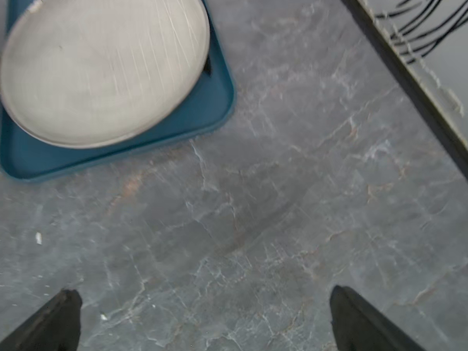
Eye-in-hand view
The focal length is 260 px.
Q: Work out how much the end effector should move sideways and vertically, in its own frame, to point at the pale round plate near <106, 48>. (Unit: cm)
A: left 10.5 cm; up 5.8 cm
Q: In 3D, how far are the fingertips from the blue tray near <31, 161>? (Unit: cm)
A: about 21.7 cm
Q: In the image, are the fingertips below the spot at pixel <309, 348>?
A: no
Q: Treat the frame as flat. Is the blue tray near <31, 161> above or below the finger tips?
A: above
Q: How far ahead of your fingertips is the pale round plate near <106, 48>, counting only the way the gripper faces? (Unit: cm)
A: about 22.0 cm
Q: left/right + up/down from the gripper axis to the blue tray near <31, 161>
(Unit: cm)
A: left 16.1 cm; down 2.4 cm
